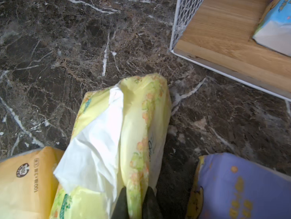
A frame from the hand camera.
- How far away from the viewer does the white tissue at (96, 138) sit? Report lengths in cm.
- 9.2 cm
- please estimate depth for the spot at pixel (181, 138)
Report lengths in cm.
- 15.8 cm
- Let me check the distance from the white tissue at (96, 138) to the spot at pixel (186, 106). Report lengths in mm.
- 120 mm
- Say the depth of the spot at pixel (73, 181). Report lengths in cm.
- 8.5 cm
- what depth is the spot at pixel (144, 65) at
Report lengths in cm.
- 20.2 cm
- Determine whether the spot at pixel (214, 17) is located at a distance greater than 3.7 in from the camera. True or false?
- True
